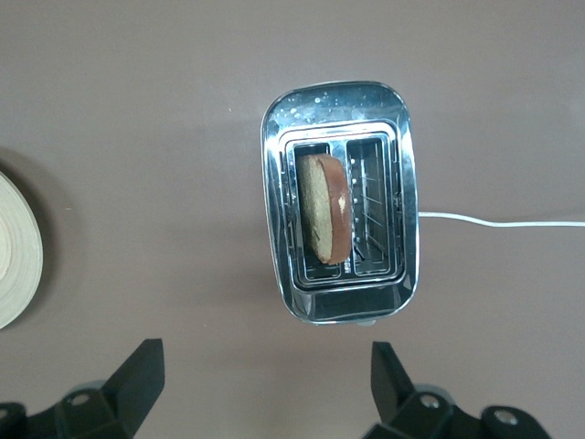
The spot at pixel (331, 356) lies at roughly 57.7 cm from the camera.
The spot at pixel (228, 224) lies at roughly 54.3 cm from the camera.
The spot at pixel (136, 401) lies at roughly 12.4 cm from the camera.
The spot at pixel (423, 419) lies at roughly 9.7 cm from the camera.
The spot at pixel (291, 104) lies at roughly 34.3 cm from the camera.
